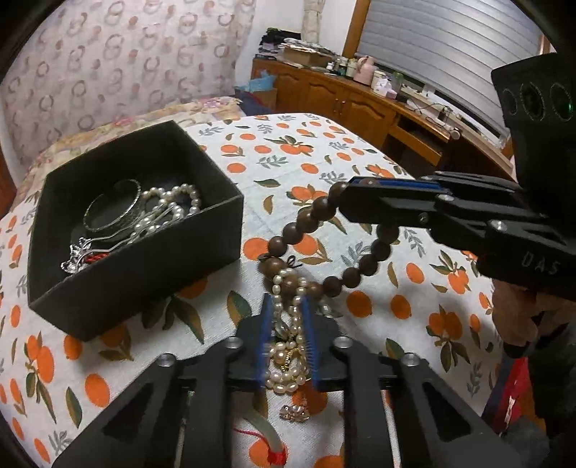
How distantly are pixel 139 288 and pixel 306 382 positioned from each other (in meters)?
0.104

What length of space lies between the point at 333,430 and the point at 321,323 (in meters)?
0.071

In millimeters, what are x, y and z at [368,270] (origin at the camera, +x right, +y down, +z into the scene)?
(48, 15, 127)

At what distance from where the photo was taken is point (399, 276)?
0.557 feet

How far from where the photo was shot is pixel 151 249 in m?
0.086

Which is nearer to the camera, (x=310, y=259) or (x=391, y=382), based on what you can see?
(x=391, y=382)

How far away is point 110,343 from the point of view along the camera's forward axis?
0.093 metres

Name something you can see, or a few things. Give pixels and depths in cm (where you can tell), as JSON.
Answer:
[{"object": "bracelet", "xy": [304, 220]}, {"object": "black jewelry box", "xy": [143, 259], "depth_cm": 8.7}, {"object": "white pearl necklace", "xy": [288, 346]}, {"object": "green jade bangle", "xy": [264, 430]}]

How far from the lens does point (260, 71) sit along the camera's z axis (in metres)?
1.577

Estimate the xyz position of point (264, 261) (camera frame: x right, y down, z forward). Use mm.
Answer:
(-15, 11, 142)

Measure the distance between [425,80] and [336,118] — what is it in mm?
796

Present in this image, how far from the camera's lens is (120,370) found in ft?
0.280

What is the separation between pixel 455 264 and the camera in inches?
7.75

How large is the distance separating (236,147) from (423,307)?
25.6cm

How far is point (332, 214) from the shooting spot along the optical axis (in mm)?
114

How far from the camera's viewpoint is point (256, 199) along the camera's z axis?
0.627ft

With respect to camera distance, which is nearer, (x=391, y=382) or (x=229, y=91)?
(x=391, y=382)

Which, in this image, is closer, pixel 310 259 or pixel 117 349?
pixel 117 349
